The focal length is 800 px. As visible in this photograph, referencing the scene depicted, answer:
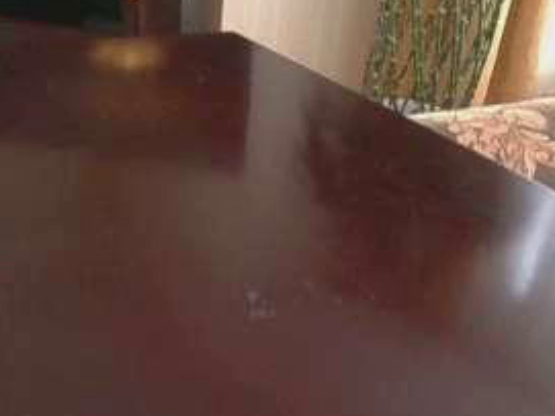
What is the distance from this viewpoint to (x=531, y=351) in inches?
12.61

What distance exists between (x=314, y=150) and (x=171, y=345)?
0.236 meters

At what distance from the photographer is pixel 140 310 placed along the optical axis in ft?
1.063

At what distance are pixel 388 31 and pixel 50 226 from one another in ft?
5.970

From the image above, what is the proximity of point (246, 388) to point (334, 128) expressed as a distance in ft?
0.999

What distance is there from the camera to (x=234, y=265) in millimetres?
365

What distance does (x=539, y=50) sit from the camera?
254.8cm

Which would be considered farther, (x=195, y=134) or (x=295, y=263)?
(x=195, y=134)

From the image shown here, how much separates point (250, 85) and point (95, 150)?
182 mm

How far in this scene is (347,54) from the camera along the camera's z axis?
294.8 centimetres

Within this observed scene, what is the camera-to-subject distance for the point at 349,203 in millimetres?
442

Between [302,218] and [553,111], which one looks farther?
[553,111]

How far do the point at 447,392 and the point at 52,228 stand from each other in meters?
0.202

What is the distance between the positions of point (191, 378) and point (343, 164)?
0.782 feet

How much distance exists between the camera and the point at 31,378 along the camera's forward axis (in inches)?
10.80

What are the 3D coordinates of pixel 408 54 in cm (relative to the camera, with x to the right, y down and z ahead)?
(34.3, -39.3, 215.0)

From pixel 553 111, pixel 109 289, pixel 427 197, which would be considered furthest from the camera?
pixel 553 111

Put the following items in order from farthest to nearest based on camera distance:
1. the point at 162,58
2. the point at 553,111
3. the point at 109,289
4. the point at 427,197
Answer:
1. the point at 553,111
2. the point at 162,58
3. the point at 427,197
4. the point at 109,289

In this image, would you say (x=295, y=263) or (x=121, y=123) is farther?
(x=121, y=123)

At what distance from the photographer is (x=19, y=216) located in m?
0.392

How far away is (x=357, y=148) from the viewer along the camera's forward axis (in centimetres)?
52.3

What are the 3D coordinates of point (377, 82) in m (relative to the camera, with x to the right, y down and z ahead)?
(0.266, -0.322, 2.166)

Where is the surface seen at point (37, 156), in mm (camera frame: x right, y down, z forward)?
(-134, -28, 462)
